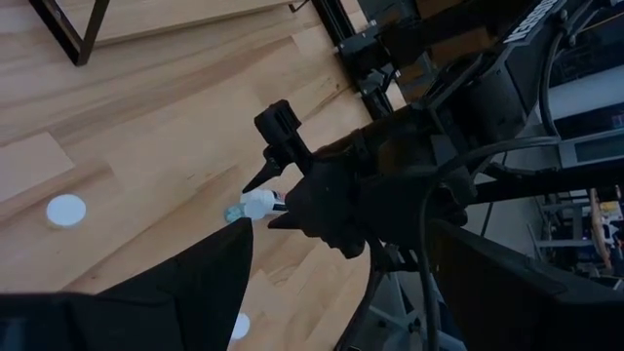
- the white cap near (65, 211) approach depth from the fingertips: 13.6 cm
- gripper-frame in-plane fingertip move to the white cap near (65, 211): left: 21.5 cm / down: 5.8 cm
